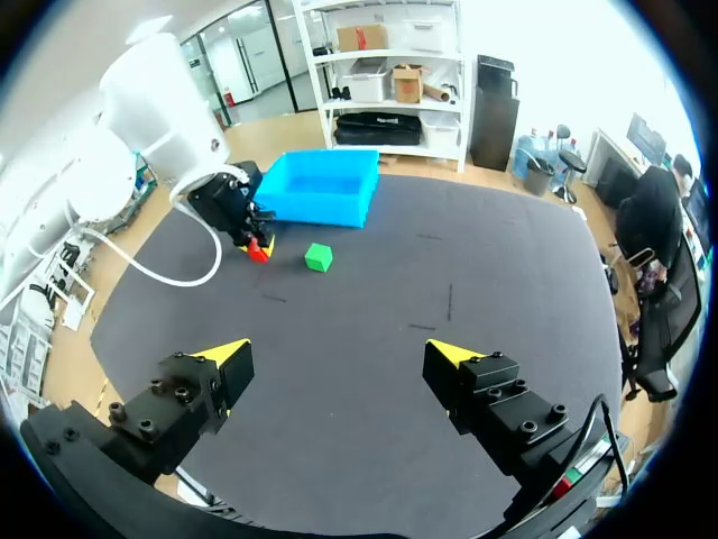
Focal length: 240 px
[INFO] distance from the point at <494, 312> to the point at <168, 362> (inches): 14
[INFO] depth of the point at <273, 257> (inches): 16
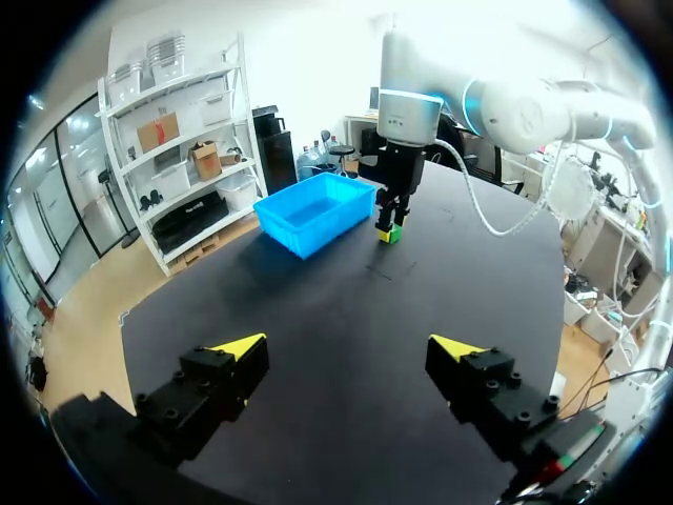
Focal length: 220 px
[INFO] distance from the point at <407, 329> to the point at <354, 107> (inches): 122
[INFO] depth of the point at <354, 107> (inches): 100
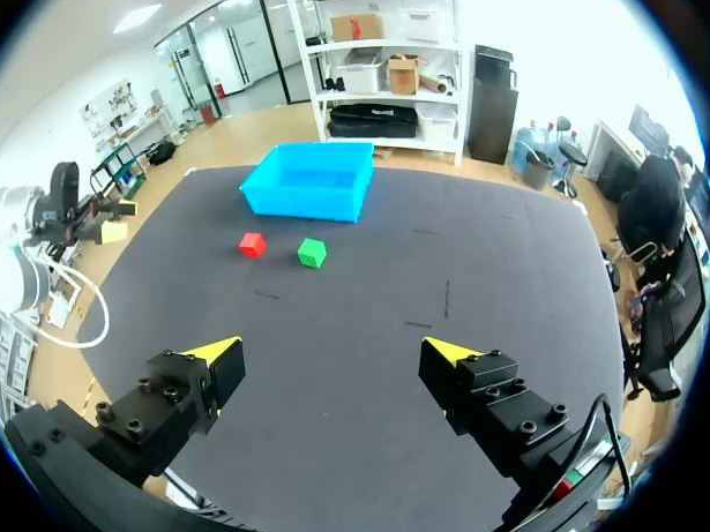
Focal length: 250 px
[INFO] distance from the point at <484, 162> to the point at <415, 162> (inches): 24
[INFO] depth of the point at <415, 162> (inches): 67
